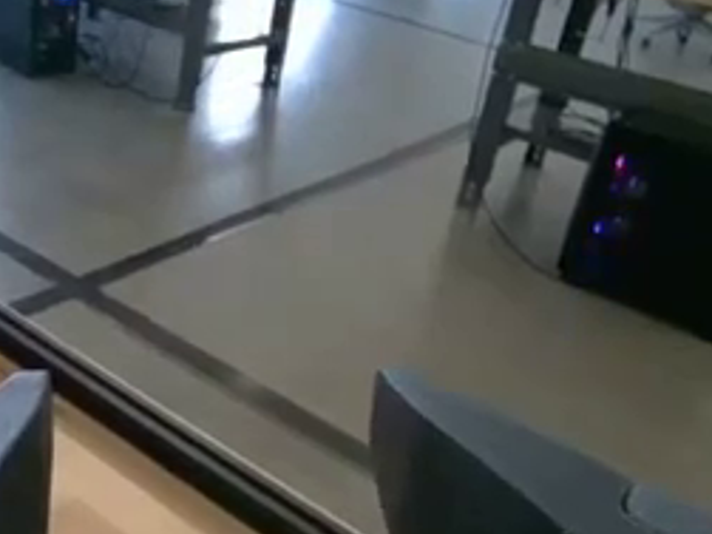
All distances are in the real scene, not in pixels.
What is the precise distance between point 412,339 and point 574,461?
2315mm

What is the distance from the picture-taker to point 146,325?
2.170 metres

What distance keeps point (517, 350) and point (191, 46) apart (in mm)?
1743

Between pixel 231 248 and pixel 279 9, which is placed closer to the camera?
pixel 231 248

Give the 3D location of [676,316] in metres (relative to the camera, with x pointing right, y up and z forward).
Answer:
(0.839, -0.133, 2.757)

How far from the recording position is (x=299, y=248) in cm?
269.4

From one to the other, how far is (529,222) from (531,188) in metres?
0.313

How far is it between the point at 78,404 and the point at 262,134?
2939mm

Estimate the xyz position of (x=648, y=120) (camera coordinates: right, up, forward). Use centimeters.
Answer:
(74.3, 38.6, 265.9)

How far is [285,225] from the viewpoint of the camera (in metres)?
2.807

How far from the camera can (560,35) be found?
3.124 metres

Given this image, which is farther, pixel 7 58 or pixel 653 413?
pixel 7 58

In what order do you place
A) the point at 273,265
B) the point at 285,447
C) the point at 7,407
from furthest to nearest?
the point at 273,265 > the point at 285,447 > the point at 7,407

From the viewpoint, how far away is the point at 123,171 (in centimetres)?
290.0

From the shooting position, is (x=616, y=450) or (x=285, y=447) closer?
(x=285, y=447)

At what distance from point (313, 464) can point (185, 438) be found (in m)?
1.393

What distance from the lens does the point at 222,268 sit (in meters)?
2.494

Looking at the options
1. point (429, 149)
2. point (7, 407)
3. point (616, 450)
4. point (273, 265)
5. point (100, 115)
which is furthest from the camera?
point (429, 149)

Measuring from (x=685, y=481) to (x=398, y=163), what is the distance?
1618 millimetres

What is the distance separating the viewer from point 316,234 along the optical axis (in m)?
2.792

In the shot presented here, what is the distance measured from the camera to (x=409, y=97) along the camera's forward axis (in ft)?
13.477

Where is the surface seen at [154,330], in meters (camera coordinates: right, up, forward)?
(-0.477, -0.151, 2.153)

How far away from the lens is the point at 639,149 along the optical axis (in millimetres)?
2653
